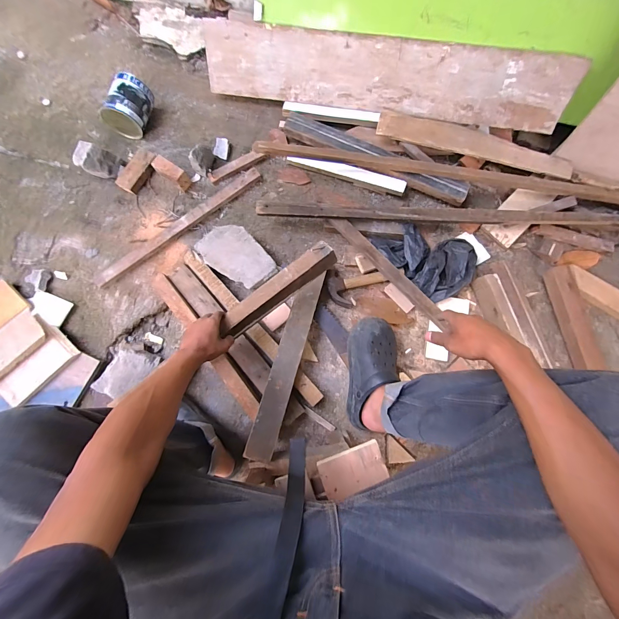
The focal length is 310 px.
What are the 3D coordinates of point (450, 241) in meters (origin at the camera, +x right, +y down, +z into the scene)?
(0.383, -0.185, 0.828)

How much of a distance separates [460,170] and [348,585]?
0.930m

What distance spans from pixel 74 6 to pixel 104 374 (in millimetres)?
1301

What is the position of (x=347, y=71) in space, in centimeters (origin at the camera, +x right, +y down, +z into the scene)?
(10.8, -68.6, 87.9)

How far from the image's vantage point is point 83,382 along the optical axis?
0.794 metres

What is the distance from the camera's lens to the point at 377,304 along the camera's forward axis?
0.848 m

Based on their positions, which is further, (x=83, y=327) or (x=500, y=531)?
(x=83, y=327)

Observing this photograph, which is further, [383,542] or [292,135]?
[292,135]

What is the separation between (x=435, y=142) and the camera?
891mm

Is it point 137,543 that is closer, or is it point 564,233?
point 137,543

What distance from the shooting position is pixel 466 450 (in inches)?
15.38

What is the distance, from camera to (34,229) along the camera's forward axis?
3.019 ft

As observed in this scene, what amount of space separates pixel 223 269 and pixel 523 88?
931mm

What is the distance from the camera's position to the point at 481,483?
14.24 inches

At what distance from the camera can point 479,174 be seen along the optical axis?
851 mm

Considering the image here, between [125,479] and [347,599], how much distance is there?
0.851 ft

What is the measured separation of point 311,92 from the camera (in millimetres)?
930

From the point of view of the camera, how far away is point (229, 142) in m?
0.956

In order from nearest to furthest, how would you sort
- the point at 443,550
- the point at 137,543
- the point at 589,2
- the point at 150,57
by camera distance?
the point at 137,543 < the point at 443,550 < the point at 589,2 < the point at 150,57

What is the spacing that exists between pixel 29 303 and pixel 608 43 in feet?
5.349

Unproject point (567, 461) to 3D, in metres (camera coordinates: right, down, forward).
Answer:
(0.254, 0.150, 0.300)

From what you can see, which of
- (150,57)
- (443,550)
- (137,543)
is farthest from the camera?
(150,57)

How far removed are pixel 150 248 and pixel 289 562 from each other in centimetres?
82.3
